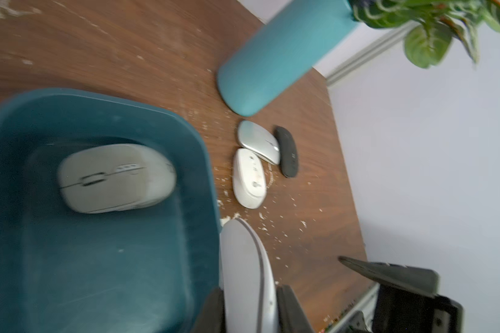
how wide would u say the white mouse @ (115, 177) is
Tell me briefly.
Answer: 0.057m wide.
